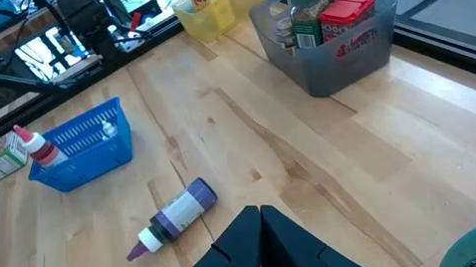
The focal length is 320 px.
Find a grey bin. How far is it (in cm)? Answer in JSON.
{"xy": [323, 71], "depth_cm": 40.3}
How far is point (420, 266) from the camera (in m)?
0.27
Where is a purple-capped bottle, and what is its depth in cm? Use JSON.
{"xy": [174, 217], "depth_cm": 35.5}
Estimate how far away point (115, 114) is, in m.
0.53
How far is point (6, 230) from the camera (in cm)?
49.9
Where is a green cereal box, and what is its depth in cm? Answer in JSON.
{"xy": [0, 158], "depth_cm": 58.3}
